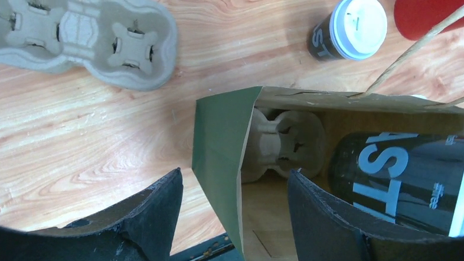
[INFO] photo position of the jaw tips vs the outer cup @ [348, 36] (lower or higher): lower
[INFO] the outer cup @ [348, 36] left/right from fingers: 6.0 in right
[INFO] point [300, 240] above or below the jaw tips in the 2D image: below
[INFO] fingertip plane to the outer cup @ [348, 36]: 10.0 in
